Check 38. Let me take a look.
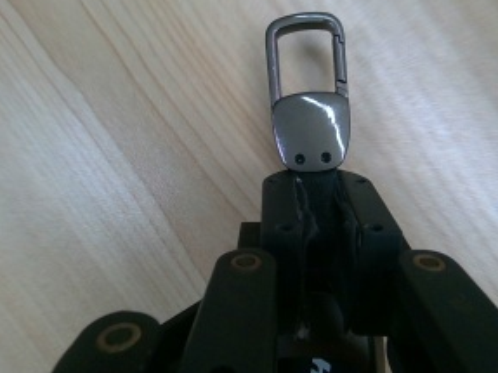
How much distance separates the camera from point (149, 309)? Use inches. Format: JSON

{"answer_in": 5.1}

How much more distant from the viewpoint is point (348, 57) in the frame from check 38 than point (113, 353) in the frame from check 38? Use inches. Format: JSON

{"answer_in": 2.4}

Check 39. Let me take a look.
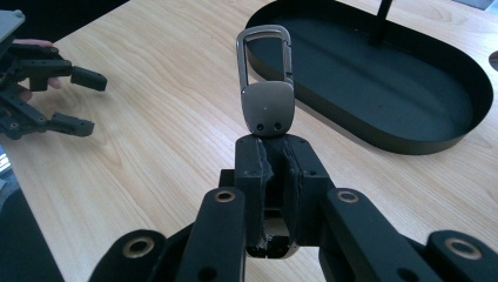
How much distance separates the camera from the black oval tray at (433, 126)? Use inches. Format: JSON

{"answer_in": 10.8}

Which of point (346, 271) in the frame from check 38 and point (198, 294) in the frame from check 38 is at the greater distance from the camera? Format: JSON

{"answer": "point (198, 294) in the frame from check 38"}

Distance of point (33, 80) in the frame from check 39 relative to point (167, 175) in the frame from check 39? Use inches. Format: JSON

{"answer_in": 7.7}

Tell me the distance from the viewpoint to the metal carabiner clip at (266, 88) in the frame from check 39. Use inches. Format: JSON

{"answer_in": 4.3}

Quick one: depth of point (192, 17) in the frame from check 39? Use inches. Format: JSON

{"answer_in": 16.8}

